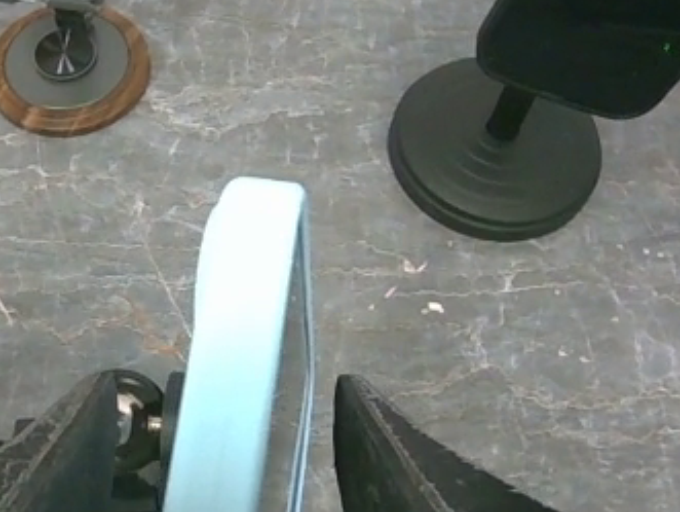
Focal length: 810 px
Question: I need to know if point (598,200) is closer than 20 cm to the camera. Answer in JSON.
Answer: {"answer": false}

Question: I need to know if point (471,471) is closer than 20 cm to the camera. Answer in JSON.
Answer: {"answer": true}

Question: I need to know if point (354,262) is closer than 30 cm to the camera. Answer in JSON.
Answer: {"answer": false}

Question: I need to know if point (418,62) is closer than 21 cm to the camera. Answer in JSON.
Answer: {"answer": false}

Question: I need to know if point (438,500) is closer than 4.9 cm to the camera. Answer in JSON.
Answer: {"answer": false}

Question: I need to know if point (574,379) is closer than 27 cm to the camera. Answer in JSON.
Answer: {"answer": false}

